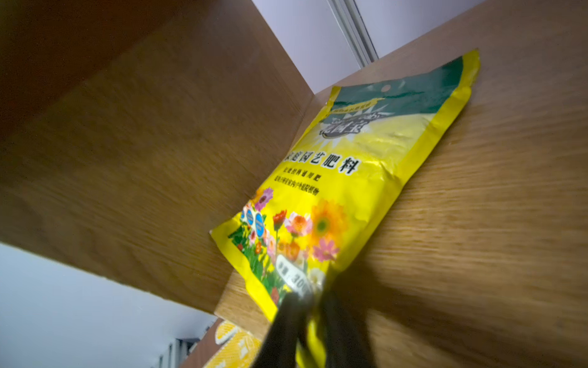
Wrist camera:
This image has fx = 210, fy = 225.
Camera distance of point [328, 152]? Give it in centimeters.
13.3 cm
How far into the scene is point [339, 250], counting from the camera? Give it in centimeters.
9.4 cm
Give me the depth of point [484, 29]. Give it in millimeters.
144 mm
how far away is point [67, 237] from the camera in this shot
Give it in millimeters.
99 mm
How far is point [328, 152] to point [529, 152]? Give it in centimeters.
8.9 cm
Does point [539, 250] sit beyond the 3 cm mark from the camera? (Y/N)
Y
